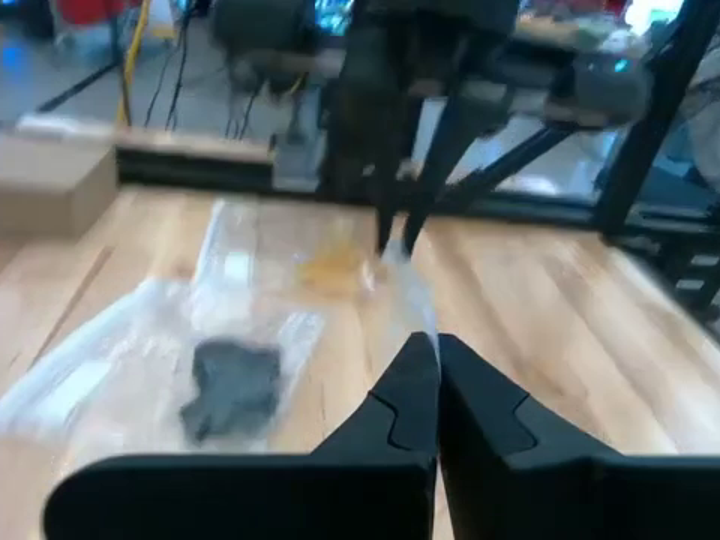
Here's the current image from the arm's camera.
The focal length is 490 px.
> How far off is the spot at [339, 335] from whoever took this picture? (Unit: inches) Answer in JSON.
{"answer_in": 15.4}
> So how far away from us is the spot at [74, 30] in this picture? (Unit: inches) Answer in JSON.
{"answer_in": 134.9}
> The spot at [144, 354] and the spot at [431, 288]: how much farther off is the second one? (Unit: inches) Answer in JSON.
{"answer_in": 5.0}
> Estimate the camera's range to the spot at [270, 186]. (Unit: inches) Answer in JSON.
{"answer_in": 22.3}
